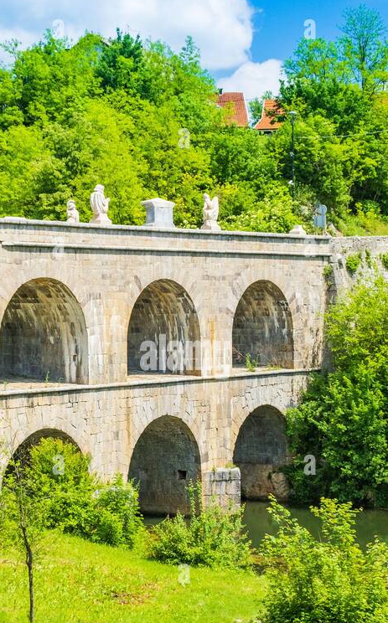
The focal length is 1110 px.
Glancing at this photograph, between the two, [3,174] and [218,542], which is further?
[3,174]

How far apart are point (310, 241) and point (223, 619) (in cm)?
1947

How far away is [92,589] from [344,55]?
40281 millimetres

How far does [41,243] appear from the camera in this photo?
1157 inches

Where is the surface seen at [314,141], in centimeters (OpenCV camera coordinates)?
(559, -787, 5211)

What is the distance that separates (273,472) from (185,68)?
93.4 ft

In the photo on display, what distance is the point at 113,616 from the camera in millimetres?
22217

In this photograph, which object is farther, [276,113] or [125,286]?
[276,113]

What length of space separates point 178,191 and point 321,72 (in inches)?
472

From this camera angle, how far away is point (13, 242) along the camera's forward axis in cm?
2862

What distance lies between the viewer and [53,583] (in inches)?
925

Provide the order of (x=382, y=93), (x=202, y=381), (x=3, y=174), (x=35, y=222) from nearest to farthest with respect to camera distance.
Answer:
(x=35, y=222) → (x=202, y=381) → (x=3, y=174) → (x=382, y=93)

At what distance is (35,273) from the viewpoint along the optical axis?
29.4 metres

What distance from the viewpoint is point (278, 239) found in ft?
128

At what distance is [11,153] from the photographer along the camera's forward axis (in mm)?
51481

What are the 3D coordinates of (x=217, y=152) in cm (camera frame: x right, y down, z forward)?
(112, -757, 5375)

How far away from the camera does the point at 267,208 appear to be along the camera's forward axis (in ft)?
158

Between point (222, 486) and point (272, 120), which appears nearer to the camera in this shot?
point (222, 486)

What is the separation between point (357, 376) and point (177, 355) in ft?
23.3

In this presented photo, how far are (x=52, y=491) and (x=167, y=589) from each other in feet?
14.4

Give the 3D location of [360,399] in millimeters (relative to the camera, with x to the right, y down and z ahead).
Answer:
(5828, 3059, 38614)

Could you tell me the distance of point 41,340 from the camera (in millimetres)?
32027

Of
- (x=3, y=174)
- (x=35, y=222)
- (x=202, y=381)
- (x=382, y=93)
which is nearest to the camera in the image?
(x=35, y=222)
